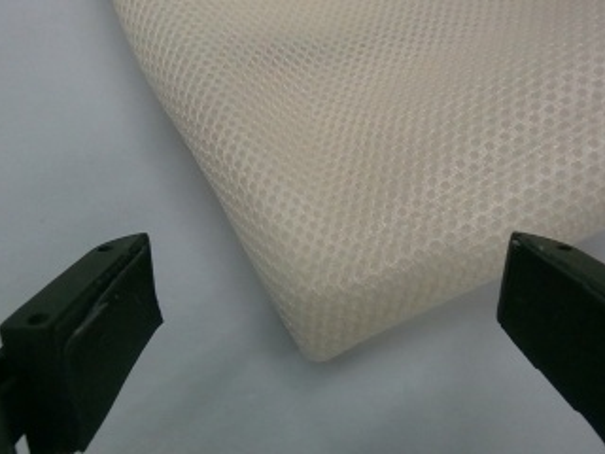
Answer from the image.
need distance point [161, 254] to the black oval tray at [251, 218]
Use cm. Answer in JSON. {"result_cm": null}
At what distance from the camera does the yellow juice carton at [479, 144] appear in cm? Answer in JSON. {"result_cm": null}
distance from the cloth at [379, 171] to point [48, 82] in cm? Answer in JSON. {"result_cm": 16.9}
